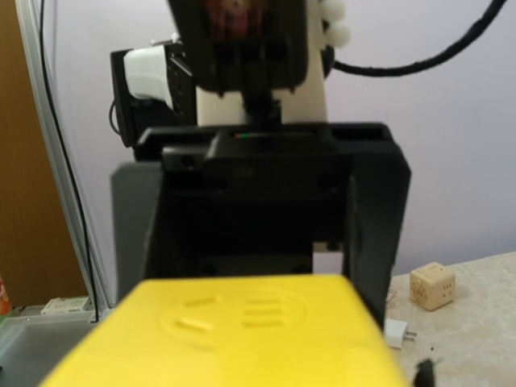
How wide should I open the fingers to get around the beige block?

0.074 meters.

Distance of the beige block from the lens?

0.617 meters.

